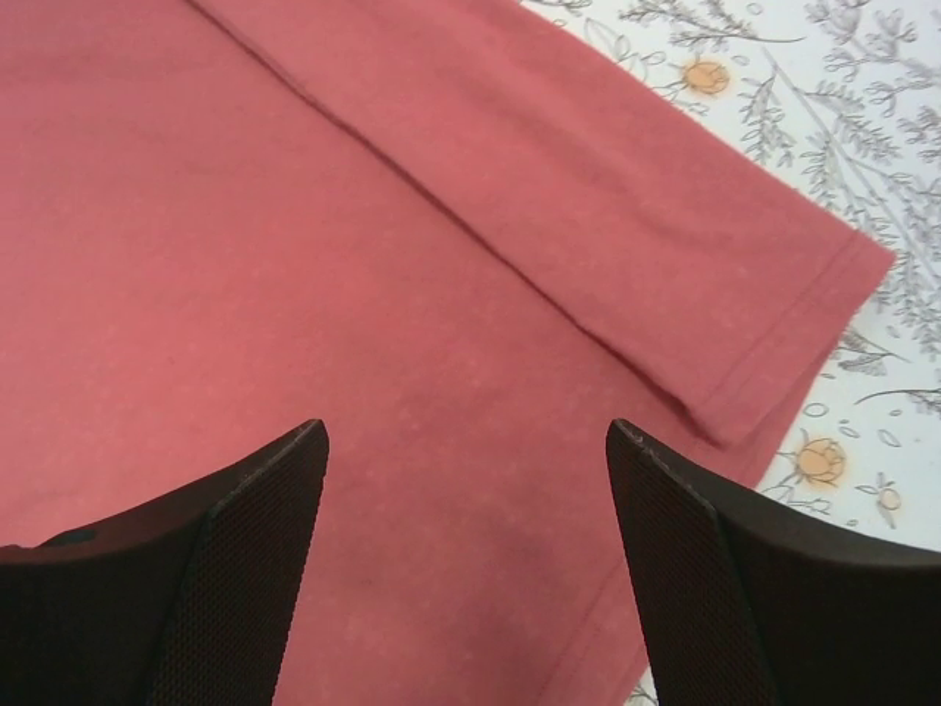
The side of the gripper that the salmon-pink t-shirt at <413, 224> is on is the left.
